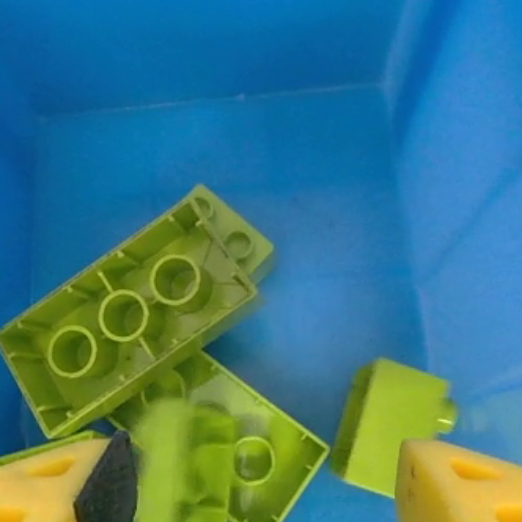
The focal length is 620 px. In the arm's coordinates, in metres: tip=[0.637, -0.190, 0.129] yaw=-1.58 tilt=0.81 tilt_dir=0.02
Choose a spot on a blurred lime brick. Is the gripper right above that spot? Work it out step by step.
Blurred lime brick: pixel (175, 500)
Where the gripper would land: (271, 475)
Error right in the picture ≈ -0.023 m
Error up in the picture ≈ -0.005 m
Picture right, in the arm's axes = (cos(yaw), sin(yaw)) = (cos(-1.58), sin(-1.58)) = (-0.009, -1.000)
Picture up, in the arm's axes = (-sin(yaw), cos(yaw)) = (1.000, -0.009)
Move = error right × picture right + error up × picture up = -0.023 × (-0.009, -1.000) + (-0.005) × (1.000, -0.009) = (-0.005, 0.023) m
Goal = tip + move = (0.637, -0.190) + (-0.005, 0.023) = (0.632, -0.167) m
Length of the move = √((-0.005)² + 0.023²) = 0.024 m
Lined up (within 0.02 m)? 0.024 ≥ 0.02, so no
